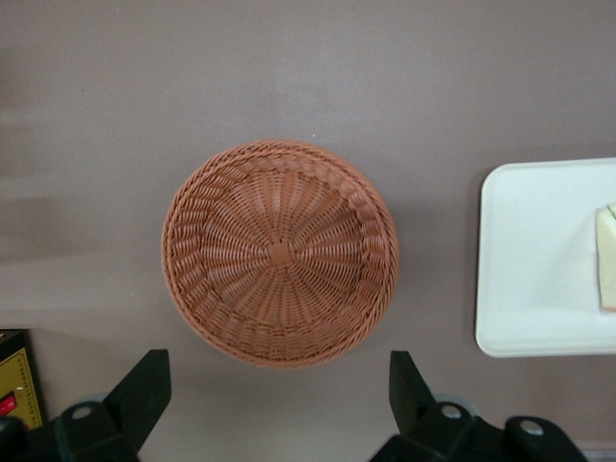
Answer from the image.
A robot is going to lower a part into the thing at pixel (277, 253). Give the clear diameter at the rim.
273 millimetres
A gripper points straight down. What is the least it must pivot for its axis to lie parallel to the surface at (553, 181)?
90 deg
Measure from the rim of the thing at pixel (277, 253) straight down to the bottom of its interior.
48 millimetres
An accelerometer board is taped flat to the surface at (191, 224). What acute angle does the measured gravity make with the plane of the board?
31 deg
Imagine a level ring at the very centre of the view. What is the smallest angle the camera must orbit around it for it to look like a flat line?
77 deg
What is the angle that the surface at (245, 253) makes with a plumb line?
89 deg
